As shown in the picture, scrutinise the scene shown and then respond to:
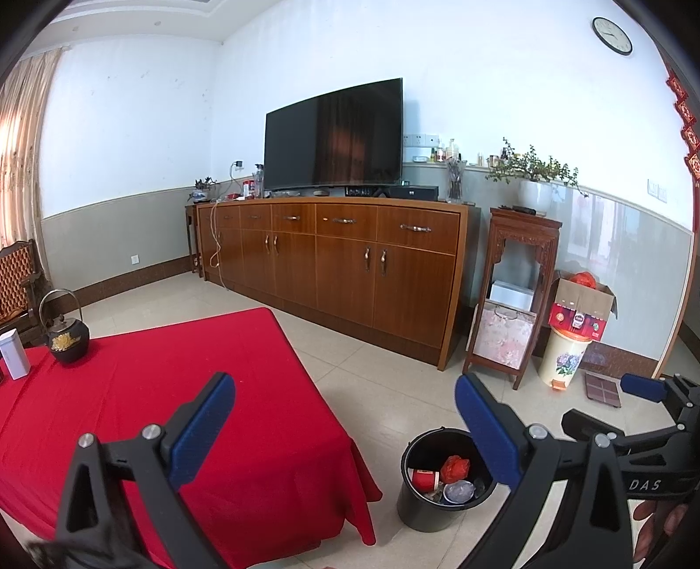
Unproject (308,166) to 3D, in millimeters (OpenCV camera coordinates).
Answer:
(-285, -824, 1742)

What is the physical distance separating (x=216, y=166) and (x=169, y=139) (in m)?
0.687

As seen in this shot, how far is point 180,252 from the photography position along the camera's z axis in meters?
2.640

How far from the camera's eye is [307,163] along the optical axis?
1739 millimetres

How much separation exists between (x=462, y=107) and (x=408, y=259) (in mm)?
993

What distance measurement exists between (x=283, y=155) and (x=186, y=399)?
6.192 ft

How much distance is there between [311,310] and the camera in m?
1.672

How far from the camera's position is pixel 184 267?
271.8 centimetres

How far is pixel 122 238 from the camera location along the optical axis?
201.8cm

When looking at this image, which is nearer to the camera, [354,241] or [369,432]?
[369,432]

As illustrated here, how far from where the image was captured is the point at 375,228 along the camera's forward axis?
4.137 ft

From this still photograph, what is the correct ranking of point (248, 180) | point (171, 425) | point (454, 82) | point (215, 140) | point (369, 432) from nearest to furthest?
point (171, 425) < point (369, 432) < point (454, 82) < point (248, 180) < point (215, 140)

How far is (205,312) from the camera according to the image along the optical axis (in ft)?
5.919

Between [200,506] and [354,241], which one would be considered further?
[354,241]

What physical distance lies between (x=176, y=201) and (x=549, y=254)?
10.639 ft

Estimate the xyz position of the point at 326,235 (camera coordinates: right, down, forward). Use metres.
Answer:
(-0.128, -0.268, 1.441)

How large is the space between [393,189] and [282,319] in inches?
42.10

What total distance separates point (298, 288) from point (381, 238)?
0.683m

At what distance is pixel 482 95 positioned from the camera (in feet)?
3.662

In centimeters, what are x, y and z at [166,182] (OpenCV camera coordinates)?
(-199.2, -115.0, 229.6)

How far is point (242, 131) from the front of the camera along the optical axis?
2.266m

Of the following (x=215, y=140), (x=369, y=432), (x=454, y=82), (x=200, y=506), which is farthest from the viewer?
(x=215, y=140)

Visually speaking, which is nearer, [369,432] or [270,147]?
[369,432]
